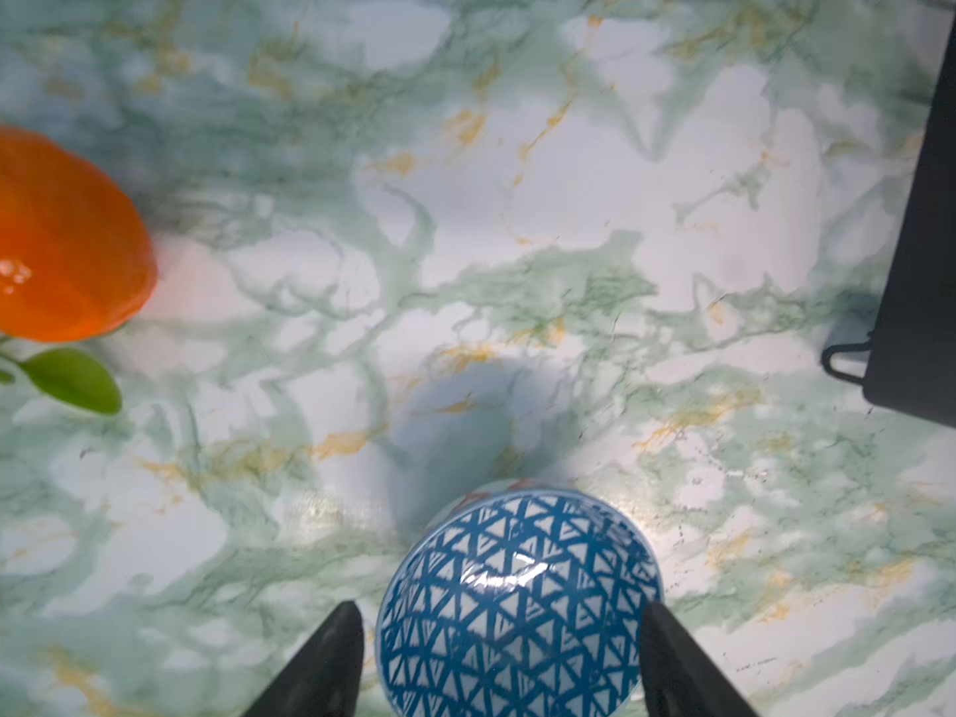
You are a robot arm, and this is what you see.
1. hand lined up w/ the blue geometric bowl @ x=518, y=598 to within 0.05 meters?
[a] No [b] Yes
[a] No
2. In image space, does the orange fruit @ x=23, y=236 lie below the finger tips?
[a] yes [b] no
[b] no
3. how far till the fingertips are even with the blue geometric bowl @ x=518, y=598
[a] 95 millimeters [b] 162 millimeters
[a] 95 millimeters
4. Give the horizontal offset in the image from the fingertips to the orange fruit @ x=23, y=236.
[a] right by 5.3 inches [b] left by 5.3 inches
[b] left by 5.3 inches
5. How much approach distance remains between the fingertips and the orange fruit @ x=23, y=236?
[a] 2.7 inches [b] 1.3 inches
[a] 2.7 inches
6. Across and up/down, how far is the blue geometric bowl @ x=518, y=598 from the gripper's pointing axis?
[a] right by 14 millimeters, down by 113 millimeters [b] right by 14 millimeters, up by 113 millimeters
[a] right by 14 millimeters, down by 113 millimeters
